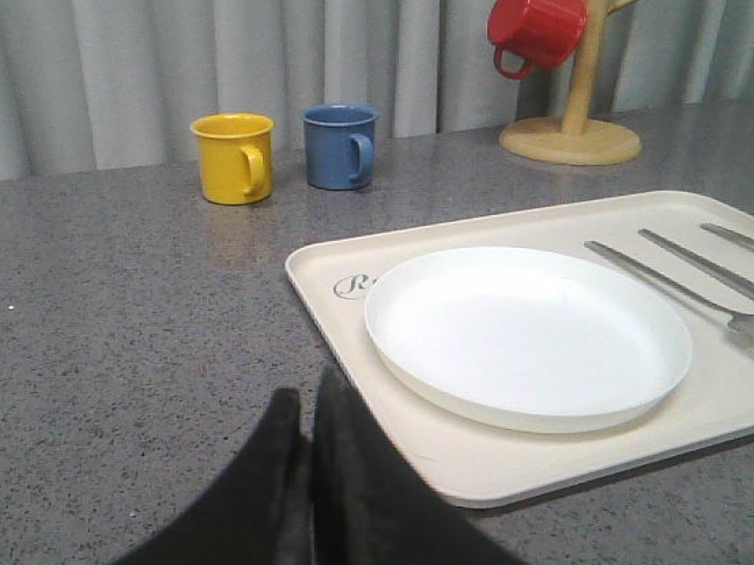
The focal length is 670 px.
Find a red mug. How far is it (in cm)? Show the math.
Pixel: (534, 23)
Endpoints: (487, 32), (581, 32)
Apparent size = 581 - 487 = 94 px
True size ≈ 9.1 cm
Distance from the camera = focal length × true size / apparent size = 670 × 9.1 / 94 = 64.9 cm
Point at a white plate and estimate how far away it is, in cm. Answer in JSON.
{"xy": [519, 339], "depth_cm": 40.8}
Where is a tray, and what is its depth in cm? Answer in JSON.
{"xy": [483, 466], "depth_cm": 31.7}
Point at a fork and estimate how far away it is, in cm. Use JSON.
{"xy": [595, 245], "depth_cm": 52.4}
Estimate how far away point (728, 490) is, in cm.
30.3
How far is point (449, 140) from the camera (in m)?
0.79
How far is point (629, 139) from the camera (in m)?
0.74
